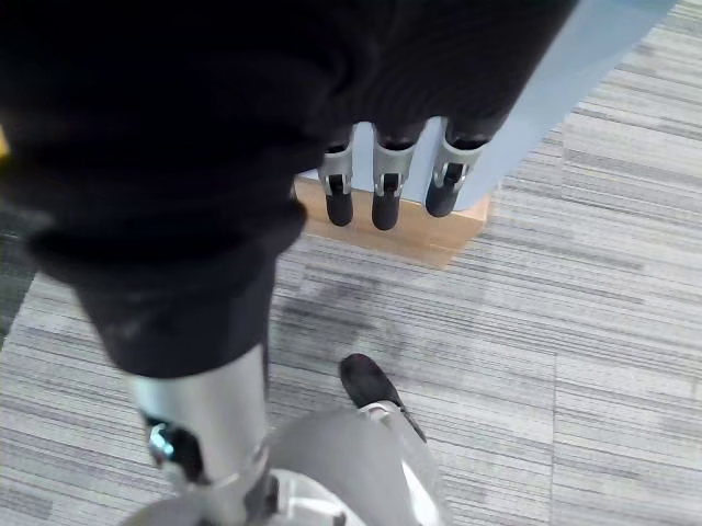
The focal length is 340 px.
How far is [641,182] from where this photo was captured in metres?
0.66

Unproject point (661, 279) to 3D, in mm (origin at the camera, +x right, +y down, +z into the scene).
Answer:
(592, -5, 617)

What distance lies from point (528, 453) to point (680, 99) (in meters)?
0.80

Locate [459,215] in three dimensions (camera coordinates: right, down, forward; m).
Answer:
(0.162, -0.086, 0.446)

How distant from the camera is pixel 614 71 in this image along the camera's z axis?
72.4 centimetres

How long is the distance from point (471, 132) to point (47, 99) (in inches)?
4.01

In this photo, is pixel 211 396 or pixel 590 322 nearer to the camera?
pixel 211 396

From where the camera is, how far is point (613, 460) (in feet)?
1.80

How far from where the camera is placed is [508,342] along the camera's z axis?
0.59 meters

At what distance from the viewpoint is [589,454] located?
0.55 meters

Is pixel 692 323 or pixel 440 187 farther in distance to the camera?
pixel 692 323

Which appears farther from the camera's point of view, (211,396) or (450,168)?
(450,168)

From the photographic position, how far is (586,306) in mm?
607

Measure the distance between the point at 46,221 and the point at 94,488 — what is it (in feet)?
2.25

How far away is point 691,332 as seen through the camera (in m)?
0.59

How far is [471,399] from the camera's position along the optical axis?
573 mm

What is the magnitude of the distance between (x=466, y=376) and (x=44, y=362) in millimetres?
718

